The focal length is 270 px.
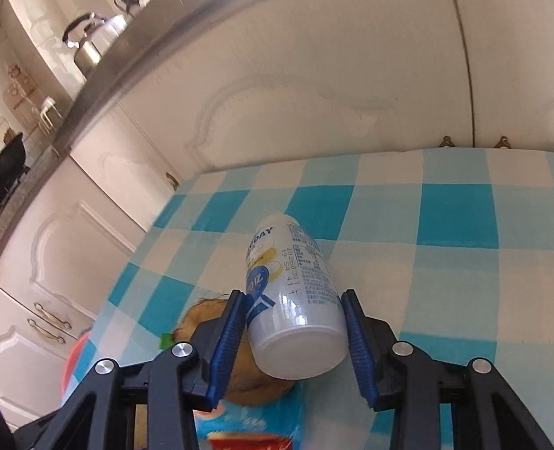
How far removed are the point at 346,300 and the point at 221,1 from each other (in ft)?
0.74

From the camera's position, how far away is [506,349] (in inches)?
3.51

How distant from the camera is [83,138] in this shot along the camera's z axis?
458mm

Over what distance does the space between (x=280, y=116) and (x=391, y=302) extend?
0.20 metres

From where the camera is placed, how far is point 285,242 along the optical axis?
0.423 ft

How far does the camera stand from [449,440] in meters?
0.08

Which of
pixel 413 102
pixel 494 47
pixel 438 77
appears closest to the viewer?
pixel 494 47

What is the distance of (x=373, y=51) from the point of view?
16.3cm

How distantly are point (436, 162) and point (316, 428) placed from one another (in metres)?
0.20

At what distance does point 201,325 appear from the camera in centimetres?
9.6

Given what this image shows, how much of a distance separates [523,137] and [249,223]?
0.847 feet

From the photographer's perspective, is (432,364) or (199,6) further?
(199,6)

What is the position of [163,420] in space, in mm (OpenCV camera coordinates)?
(-28, 45, 48)

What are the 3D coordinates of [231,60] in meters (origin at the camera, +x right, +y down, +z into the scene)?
(-0.044, -0.152, 0.217)

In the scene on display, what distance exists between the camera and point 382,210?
0.19 m

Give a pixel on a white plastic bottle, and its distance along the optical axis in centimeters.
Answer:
(291,255), 12.0 centimeters

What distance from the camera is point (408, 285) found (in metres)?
0.14

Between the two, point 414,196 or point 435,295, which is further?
point 414,196
